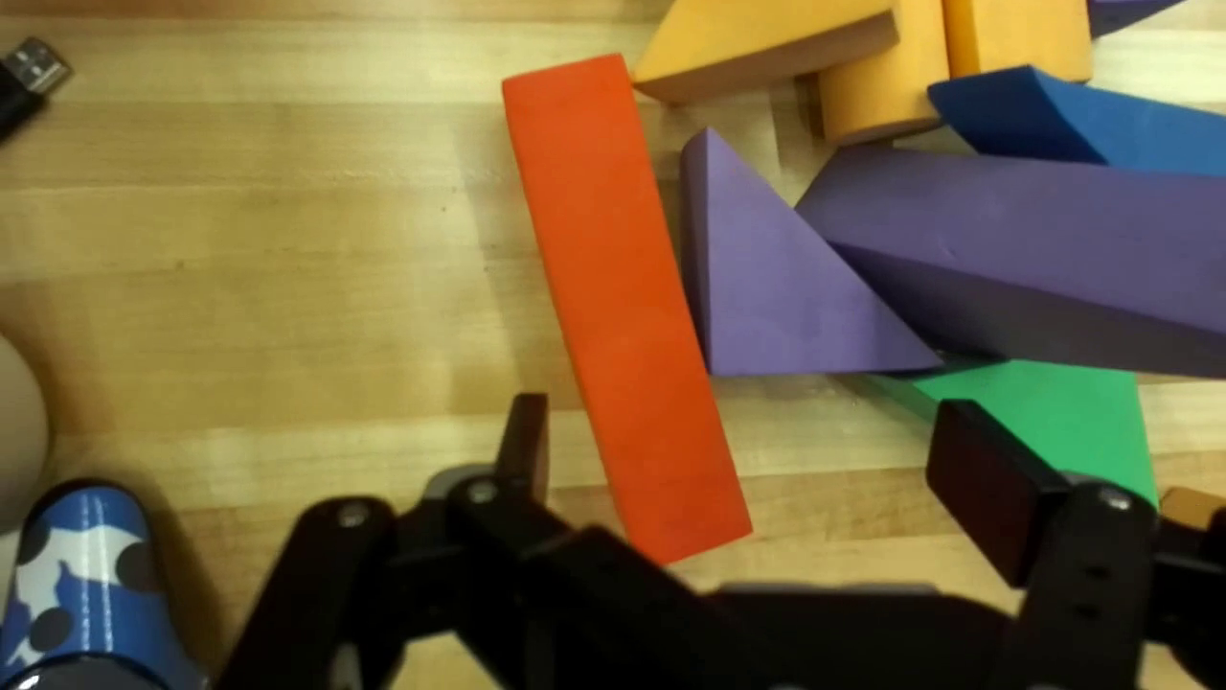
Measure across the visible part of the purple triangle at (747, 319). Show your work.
Physical size ~ 5.1 cm
Edges: (705, 362), (825, 243)
Size in pixels = sqrt((825 - 705)**2 + (362 - 243)**2) = 169 px
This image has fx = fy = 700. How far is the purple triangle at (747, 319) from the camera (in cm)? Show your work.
Distance = focal length * physical size / size in pixels = 700 * 5.1 / 169 = 21.1 cm
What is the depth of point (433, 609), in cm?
11.1
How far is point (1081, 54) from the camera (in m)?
0.22
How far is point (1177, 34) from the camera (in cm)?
26.0
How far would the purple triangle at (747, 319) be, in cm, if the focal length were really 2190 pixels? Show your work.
Distance = focal length * physical size / size in pixels = 2190 * 5.1 / 169 = 66.1 cm
